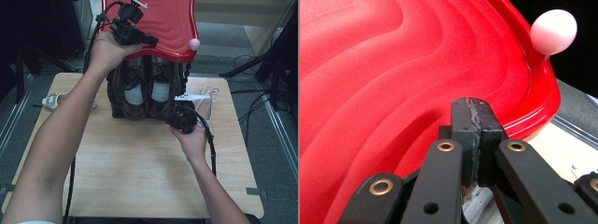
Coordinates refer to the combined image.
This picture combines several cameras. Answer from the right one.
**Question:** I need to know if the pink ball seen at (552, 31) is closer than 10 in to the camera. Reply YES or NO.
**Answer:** YES

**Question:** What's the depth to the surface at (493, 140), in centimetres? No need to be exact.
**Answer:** about 8 cm

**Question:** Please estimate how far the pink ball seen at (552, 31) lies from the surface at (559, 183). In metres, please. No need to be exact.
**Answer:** about 0.13 m

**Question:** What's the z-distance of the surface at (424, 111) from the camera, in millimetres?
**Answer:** about 119 mm

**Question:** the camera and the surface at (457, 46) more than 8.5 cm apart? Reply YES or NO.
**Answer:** YES

